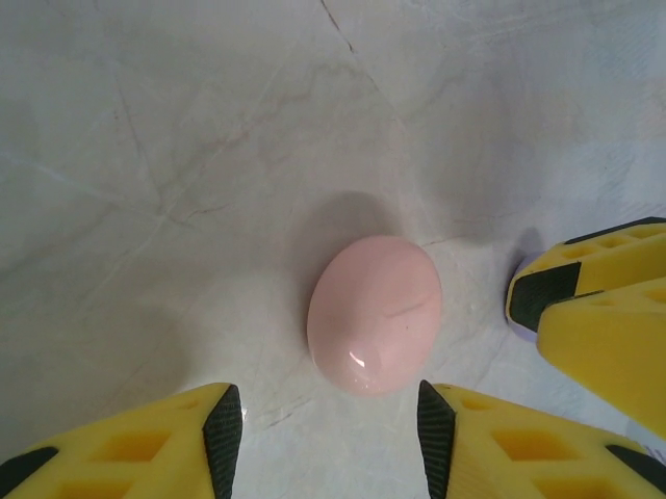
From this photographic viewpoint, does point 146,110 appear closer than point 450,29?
Yes

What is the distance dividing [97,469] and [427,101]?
0.449 ft

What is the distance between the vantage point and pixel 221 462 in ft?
0.255

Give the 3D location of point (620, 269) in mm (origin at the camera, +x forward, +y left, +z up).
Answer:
(131, -95, -6)

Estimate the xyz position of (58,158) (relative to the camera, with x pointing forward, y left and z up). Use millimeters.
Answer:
(74, 49, 17)

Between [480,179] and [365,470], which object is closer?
[365,470]

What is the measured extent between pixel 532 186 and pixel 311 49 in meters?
0.155

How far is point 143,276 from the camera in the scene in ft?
0.286

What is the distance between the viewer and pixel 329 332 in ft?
0.363

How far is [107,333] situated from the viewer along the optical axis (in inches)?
3.32

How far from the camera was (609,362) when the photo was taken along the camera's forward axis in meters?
0.099

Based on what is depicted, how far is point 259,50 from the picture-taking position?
3.80 inches

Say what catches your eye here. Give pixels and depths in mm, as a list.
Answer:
- case [375,313]: 111 mm

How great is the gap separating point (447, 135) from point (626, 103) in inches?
9.50

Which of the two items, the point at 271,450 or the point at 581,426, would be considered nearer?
the point at 581,426

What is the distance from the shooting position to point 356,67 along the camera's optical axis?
0.118m

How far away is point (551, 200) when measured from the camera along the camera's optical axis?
23.3 centimetres

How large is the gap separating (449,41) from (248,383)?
133 millimetres
